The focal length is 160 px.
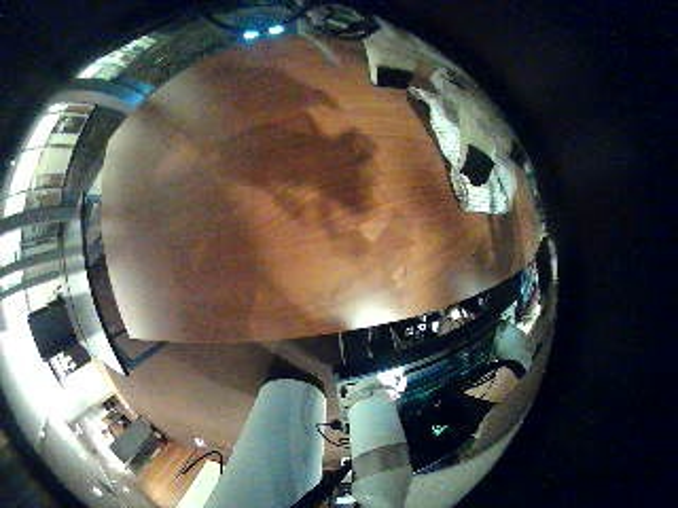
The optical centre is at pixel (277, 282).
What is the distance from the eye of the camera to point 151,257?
0.718ft

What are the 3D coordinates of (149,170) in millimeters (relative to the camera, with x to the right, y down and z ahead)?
(-218, -193, 187)

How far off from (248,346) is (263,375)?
293 mm

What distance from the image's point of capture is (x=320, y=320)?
178mm

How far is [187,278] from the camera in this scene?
0.208 m

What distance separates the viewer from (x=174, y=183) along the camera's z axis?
182 mm

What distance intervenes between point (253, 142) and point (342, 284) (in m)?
0.196

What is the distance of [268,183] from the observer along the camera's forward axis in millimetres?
157

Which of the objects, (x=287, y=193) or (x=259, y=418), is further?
(x=259, y=418)

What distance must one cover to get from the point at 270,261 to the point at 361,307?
0.115 meters

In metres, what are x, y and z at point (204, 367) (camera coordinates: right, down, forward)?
(-0.654, 0.787, 1.270)

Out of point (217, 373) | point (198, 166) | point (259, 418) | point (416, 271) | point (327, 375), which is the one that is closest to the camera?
point (416, 271)

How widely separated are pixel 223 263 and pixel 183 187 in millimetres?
127

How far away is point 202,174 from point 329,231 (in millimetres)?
176

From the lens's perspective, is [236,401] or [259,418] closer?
[259,418]

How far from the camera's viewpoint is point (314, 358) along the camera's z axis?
1001mm

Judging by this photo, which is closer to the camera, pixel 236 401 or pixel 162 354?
pixel 236 401

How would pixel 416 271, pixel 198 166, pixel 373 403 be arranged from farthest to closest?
pixel 373 403
pixel 198 166
pixel 416 271

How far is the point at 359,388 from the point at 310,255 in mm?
257

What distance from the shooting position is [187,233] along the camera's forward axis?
7.61 inches

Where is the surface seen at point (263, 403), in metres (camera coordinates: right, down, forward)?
(-0.075, 0.762, 0.838)

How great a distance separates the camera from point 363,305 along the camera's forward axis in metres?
0.163

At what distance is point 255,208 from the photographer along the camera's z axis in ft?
0.548
